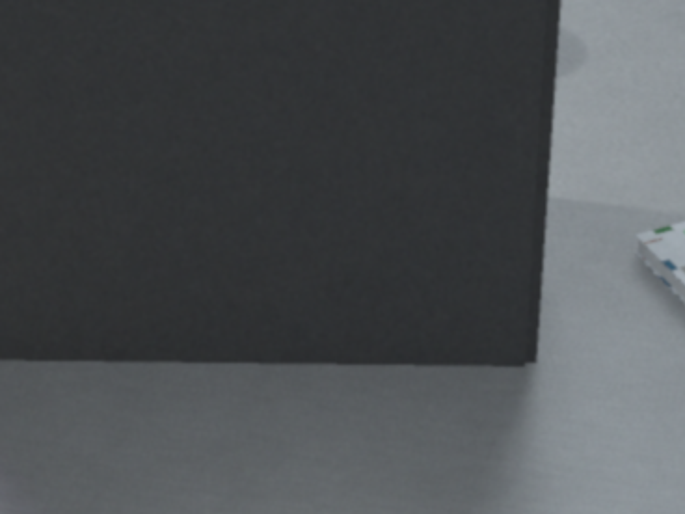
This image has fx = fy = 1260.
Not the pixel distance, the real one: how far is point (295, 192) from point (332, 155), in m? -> The actual distance between point (295, 192) and point (332, 155) is close to 0.03 meters.
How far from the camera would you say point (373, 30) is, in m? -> Point (373, 30) sits 0.62 meters from the camera.
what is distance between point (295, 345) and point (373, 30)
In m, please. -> The vector from point (295, 345) to point (373, 30) has a length of 0.21 meters.
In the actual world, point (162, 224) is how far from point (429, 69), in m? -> The distance separating point (162, 224) and point (429, 69) is roughly 0.18 meters.
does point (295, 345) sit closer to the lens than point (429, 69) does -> No.
